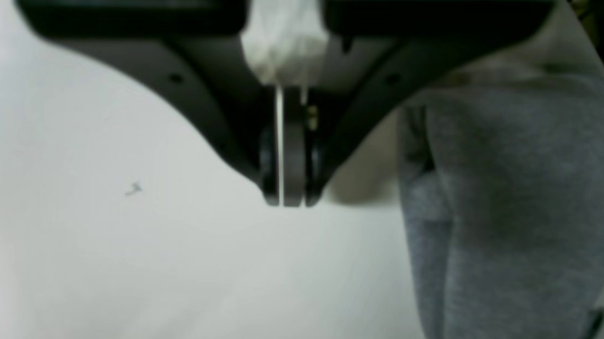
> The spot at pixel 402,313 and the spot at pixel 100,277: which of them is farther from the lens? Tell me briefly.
The farther one is the spot at pixel 402,313.
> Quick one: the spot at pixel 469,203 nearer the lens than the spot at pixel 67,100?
No.
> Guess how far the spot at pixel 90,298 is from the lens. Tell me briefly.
I'd estimate 0.134m.
